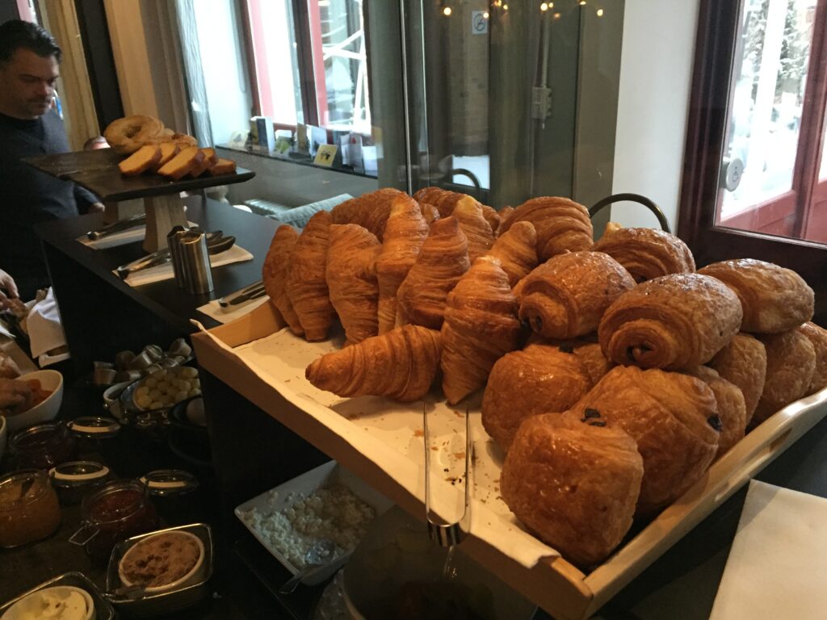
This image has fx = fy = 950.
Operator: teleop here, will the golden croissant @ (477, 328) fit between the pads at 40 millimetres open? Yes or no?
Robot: no
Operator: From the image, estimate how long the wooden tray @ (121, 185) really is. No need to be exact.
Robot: 392 millimetres
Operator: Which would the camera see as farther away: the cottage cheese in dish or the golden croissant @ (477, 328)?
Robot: the cottage cheese in dish
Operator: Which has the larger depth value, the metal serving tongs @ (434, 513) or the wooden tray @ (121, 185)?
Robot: the wooden tray
